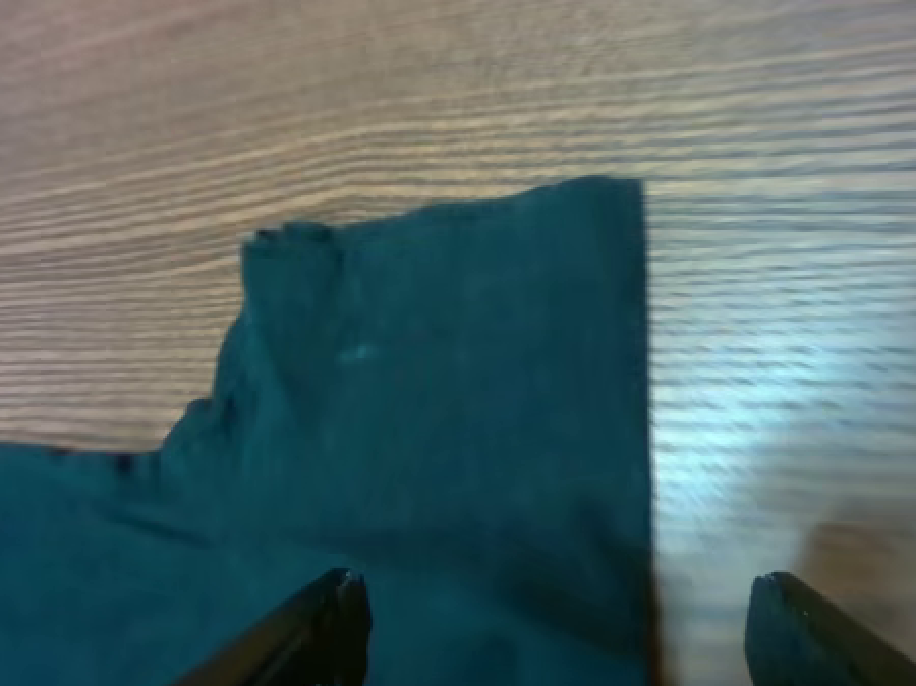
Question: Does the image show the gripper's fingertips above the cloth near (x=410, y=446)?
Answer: No

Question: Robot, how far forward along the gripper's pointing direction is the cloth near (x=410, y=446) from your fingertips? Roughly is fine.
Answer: ~3 inches

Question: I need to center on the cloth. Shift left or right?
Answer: Left

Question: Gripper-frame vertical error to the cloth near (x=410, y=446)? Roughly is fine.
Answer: Down: 1 inch

